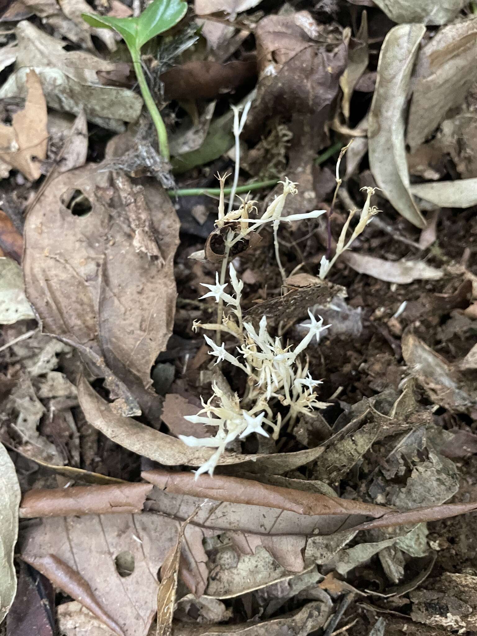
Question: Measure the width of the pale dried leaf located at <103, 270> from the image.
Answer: 55 mm

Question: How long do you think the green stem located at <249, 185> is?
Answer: 67 mm

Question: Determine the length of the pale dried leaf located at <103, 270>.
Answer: 84 mm

